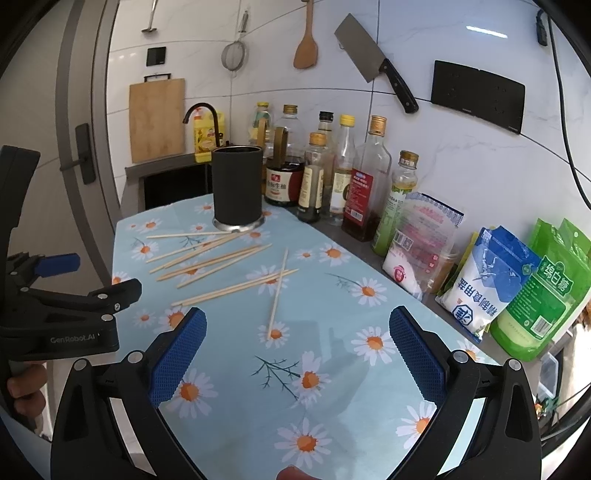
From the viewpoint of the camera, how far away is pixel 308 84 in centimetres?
50.6

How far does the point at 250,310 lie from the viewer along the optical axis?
0.980ft

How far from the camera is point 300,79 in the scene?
0.522 m

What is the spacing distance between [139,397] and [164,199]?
1.028m

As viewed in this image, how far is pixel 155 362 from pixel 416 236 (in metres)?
0.362

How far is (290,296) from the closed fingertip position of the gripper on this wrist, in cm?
20.1

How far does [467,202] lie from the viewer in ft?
0.999

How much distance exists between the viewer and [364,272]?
38.2 cm

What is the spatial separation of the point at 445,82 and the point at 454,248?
286mm

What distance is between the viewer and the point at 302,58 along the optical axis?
18.53 inches

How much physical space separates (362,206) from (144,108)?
0.941 meters

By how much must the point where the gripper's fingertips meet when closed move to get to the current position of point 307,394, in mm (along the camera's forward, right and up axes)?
(76, 12, -122)

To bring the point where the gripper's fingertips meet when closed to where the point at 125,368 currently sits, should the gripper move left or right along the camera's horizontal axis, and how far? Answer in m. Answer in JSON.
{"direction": "left", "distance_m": 0.060}

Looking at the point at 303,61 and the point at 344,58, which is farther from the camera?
the point at 303,61

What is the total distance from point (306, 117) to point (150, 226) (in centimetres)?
49.3

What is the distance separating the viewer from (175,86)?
0.695 metres

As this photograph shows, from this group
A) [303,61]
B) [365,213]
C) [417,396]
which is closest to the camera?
[417,396]

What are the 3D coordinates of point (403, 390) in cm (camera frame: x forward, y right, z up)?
(20.5, 12.7, -16.9)

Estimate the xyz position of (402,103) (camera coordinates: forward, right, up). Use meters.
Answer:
(0.326, 0.200, 0.262)

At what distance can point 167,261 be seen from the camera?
363 millimetres

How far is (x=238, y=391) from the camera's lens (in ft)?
0.659

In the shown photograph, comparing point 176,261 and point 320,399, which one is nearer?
point 320,399

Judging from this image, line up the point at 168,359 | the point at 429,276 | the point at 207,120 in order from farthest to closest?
the point at 207,120, the point at 429,276, the point at 168,359

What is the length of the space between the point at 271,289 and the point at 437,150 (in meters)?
0.373

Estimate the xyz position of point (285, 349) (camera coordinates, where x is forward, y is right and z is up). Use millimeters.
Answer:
(253, -11, -125)

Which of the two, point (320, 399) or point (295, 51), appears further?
point (295, 51)

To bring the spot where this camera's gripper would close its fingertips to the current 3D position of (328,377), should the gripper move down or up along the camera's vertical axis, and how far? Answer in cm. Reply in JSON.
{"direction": "down", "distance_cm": 11.2}
